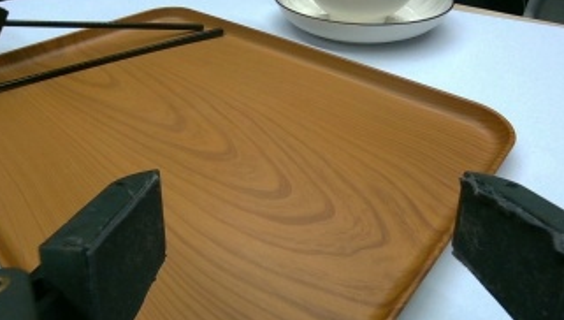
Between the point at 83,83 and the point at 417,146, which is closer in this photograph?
the point at 417,146

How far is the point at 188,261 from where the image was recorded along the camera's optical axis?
17.6 cm

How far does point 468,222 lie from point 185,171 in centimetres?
16.6

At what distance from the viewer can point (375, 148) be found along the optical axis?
240 mm

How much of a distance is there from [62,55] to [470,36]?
395 mm

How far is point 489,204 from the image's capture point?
0.282 feet

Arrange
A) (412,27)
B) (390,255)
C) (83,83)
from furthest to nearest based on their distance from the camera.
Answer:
(412,27), (83,83), (390,255)

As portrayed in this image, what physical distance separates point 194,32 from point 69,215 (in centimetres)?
25.0

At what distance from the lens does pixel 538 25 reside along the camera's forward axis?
406 millimetres

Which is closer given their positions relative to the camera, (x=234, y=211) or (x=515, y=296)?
(x=515, y=296)

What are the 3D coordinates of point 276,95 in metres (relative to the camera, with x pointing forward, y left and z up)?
(0.290, 0.004, 0.048)

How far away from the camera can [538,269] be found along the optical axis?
0.073 m

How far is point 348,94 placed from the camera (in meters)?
0.293

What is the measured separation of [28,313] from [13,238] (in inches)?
6.51

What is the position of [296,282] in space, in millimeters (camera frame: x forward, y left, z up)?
(167, -6, -54)

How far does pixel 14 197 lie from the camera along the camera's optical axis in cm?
20.8

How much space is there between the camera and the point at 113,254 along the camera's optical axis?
0.223 feet

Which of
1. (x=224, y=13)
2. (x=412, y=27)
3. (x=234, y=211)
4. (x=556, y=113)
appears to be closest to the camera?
(x=234, y=211)

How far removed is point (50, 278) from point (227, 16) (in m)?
0.420

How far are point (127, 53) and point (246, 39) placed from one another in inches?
4.36

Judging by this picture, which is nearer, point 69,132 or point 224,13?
point 69,132

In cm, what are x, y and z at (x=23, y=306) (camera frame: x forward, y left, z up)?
(5.5, 3.8, -2.2)

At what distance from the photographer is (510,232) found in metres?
0.080
